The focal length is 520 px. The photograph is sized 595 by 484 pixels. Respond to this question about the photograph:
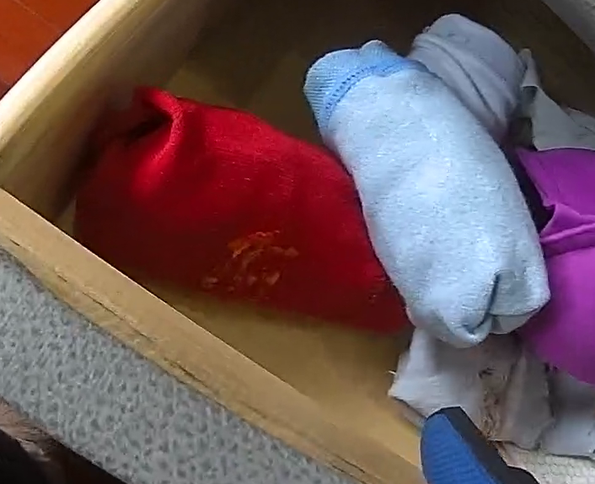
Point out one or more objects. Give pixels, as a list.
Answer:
- open drawer [69,319]

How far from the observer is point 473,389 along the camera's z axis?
18.0cm

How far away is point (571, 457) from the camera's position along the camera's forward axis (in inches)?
7.30

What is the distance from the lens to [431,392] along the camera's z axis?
176mm

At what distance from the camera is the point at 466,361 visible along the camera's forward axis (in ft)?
0.59
